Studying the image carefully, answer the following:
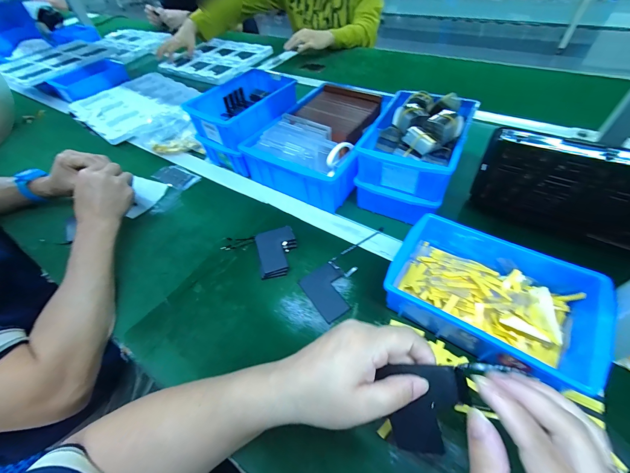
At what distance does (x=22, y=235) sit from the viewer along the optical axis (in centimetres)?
49.0

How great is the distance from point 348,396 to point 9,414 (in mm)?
352

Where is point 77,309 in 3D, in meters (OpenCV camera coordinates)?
(-0.294, 0.090, 0.335)

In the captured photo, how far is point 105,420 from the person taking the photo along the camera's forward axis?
0.252 m

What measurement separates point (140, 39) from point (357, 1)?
0.965 m

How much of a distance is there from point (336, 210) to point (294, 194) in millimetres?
81

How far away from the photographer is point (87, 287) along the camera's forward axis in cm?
35.2

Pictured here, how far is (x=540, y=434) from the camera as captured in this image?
152 mm

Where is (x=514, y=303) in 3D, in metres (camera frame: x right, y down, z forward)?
(0.233, 0.078, 0.317)

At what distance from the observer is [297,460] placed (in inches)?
10.50

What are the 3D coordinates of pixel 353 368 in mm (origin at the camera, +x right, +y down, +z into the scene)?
(26, 90, 184)

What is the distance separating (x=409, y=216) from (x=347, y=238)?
10.4cm

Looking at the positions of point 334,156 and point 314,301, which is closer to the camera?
point 314,301

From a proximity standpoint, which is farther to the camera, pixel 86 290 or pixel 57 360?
pixel 86 290

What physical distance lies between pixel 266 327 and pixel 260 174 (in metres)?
0.294

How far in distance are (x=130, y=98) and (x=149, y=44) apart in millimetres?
654

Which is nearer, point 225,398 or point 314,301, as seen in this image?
point 225,398

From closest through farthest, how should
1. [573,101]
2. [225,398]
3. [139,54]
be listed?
[225,398] → [573,101] → [139,54]

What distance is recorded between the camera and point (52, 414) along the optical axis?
0.983ft

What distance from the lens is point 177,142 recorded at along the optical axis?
627mm

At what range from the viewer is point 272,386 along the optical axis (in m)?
0.204

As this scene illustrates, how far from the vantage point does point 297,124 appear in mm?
516

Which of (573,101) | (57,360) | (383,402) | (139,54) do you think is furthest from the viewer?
(139,54)
